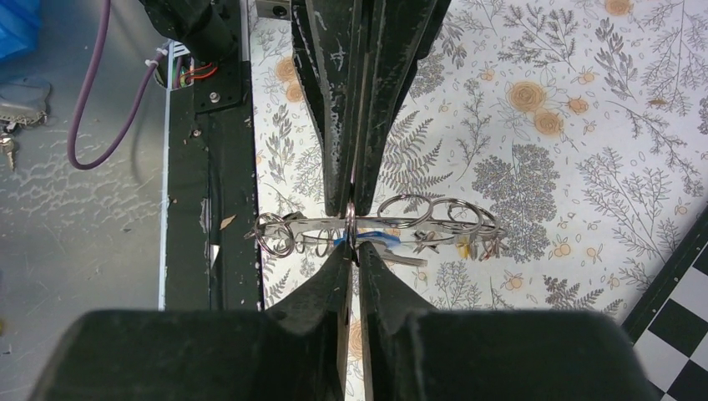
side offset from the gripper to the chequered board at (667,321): right: 271 mm
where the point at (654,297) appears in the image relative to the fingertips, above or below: below
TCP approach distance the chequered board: 40 mm
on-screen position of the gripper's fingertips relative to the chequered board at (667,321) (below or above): above
